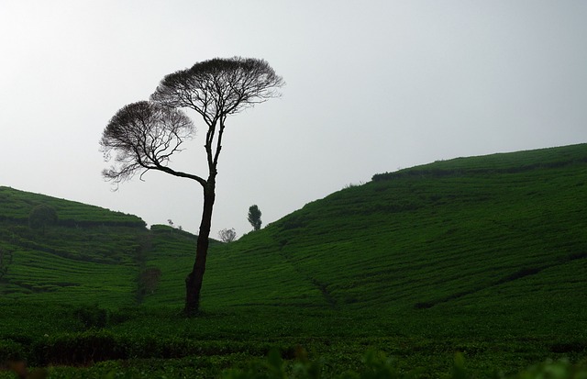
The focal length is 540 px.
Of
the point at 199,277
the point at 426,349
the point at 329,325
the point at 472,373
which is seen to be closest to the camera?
the point at 472,373

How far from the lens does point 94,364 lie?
16.1 meters

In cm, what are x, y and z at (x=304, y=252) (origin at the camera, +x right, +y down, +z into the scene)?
(139, 833, 7138)

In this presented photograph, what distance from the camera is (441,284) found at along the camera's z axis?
4569 cm

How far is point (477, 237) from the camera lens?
5819 centimetres

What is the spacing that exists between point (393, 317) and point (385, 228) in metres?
43.0

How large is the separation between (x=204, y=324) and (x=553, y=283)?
26.7m

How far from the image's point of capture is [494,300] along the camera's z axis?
38406mm

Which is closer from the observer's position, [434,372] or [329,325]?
[434,372]

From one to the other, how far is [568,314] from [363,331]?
466 inches

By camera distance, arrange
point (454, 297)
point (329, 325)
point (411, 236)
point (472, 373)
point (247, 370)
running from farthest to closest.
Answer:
point (411, 236) > point (454, 297) > point (329, 325) > point (472, 373) > point (247, 370)

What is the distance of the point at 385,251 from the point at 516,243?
14174mm

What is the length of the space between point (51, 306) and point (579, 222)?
49.0 m

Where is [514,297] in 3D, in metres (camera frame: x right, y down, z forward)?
(15.59, 7.65, 38.34)

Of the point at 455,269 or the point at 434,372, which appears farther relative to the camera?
the point at 455,269

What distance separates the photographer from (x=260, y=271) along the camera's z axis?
220 ft

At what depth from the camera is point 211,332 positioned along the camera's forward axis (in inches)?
1001

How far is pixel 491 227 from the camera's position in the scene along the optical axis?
60812 millimetres

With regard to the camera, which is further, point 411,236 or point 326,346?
point 411,236

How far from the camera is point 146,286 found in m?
67.6

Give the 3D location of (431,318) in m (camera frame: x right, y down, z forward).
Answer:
(7.81, 7.32, 30.70)

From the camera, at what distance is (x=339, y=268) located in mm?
58406

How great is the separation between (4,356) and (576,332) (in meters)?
22.5
